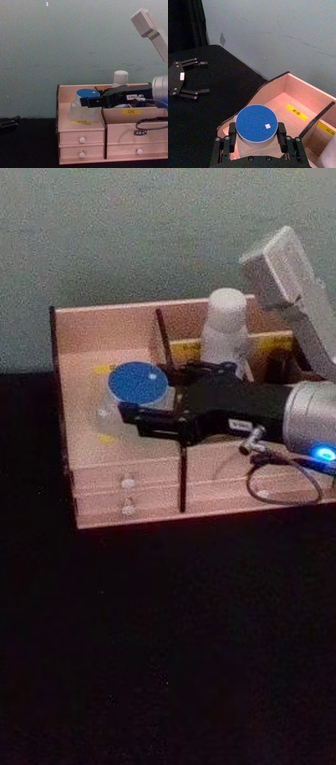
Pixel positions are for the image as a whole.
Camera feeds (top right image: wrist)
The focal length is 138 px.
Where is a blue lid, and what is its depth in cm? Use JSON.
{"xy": [255, 123], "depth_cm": 14.7}
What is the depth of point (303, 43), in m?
0.343
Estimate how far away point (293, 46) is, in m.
0.371
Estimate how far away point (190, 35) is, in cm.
82.0
